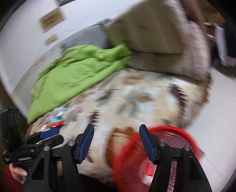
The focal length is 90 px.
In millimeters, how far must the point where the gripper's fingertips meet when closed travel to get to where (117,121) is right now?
183

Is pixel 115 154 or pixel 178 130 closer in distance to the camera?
pixel 178 130

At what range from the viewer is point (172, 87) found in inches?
12.37

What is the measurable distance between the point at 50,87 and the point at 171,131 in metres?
0.923

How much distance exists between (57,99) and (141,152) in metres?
0.742

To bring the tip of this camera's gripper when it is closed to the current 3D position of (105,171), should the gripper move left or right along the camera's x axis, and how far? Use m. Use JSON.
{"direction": "left", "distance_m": 0.033}

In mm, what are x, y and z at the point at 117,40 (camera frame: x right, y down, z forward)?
(11, -546, 668)

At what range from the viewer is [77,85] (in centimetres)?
69.7

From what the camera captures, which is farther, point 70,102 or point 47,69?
point 47,69

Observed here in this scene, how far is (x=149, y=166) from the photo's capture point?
17.7cm

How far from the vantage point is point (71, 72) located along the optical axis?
0.734 m

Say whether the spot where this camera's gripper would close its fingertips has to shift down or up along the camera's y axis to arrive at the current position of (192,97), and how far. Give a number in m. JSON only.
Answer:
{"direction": "up", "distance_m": 0.052}

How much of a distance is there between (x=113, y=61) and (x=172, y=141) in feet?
2.238

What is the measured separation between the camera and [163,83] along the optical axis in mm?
355

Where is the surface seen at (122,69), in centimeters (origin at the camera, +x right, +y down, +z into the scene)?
(5.4, -26.8, 70.3)

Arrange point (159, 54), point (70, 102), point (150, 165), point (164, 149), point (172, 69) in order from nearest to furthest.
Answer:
point (164, 149), point (150, 165), point (172, 69), point (159, 54), point (70, 102)

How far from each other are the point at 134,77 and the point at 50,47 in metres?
1.065

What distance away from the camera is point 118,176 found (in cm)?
16.0

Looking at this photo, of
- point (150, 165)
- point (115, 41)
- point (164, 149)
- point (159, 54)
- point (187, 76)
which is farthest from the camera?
point (115, 41)

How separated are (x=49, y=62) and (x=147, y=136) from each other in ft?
4.041

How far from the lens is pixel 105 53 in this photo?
707 mm

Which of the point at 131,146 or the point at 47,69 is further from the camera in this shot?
the point at 47,69

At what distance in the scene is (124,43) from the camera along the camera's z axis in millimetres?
641

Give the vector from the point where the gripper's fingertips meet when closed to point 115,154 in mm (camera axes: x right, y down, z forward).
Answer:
(-5, 117, 106)

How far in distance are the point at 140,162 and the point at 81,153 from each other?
0.623 ft

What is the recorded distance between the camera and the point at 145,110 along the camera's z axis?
0.982ft

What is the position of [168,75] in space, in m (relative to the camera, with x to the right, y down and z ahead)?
(0.259, -0.131, 0.381)
